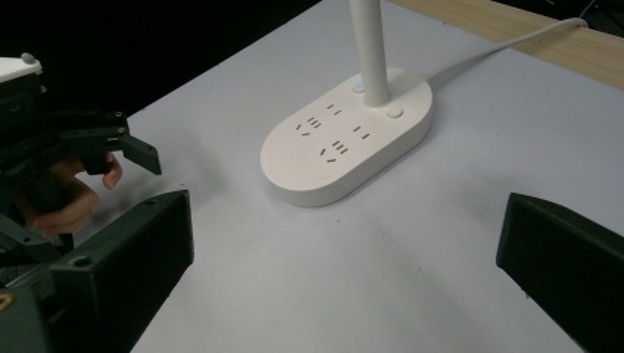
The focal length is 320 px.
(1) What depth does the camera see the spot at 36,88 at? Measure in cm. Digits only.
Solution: 23.5
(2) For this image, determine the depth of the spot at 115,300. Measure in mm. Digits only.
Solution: 62
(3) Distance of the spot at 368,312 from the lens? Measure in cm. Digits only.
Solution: 23.0
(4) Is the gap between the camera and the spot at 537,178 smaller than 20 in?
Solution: Yes
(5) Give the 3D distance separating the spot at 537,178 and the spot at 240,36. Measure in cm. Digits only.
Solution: 47.9
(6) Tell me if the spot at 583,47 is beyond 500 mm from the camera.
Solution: No
